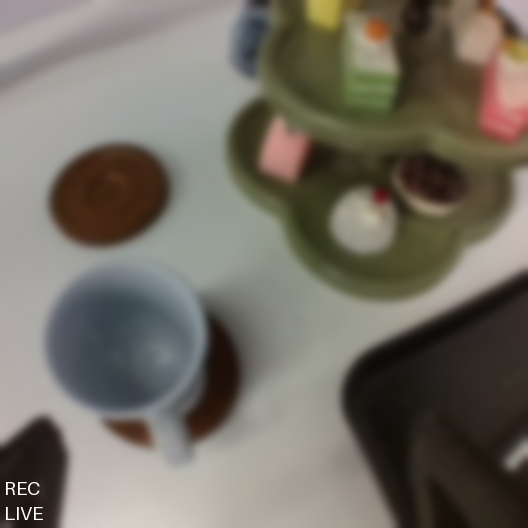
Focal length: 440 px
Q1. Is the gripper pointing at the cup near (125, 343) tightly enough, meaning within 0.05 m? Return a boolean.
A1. false

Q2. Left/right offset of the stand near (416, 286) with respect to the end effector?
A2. right 0.138 m

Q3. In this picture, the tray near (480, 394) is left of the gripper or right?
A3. right

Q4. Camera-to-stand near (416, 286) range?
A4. around 0.318 m

